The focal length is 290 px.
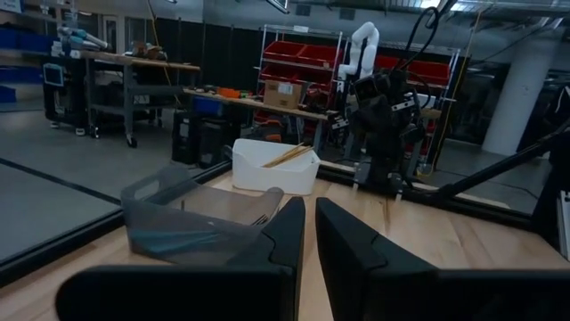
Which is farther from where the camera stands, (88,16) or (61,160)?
(88,16)

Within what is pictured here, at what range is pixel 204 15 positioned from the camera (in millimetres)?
4734

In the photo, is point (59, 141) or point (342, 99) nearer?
point (342, 99)

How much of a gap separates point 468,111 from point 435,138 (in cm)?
146.6

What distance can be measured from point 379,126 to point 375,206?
19.5cm

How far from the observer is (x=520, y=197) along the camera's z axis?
11.869ft

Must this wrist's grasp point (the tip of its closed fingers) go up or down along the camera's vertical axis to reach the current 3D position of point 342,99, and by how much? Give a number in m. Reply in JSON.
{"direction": "up", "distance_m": 0.664}

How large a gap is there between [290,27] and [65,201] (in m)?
3.68

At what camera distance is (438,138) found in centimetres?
392.0

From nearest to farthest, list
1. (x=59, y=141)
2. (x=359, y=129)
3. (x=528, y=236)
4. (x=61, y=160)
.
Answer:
(x=359, y=129), (x=528, y=236), (x=61, y=160), (x=59, y=141)

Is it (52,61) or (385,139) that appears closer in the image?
(385,139)

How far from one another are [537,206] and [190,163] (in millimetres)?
2908

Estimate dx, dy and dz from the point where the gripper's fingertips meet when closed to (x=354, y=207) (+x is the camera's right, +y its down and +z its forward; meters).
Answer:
(0.138, 0.077, 0.519)

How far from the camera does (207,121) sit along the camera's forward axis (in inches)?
117.92

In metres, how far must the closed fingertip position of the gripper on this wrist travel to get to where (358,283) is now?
0.05

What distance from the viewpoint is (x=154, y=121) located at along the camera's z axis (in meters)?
4.33

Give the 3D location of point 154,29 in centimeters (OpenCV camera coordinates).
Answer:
(-208.6, -210.1, 451.0)

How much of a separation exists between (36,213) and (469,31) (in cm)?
554.6

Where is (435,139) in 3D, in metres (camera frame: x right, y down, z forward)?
(2.027, -0.323, 3.920)

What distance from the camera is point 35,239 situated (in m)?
1.60

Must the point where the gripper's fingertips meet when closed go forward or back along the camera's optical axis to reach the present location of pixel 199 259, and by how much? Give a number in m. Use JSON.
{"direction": "forward", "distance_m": 0.249}

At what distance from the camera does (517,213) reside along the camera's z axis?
68.3 cm

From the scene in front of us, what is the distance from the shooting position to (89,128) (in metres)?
3.41

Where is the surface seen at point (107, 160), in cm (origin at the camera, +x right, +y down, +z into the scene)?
(-177.4, -2.2, 283.0)

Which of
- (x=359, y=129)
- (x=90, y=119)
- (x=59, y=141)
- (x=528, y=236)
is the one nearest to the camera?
(x=359, y=129)

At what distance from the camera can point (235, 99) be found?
3.01 metres

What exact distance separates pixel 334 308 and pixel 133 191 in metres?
0.39
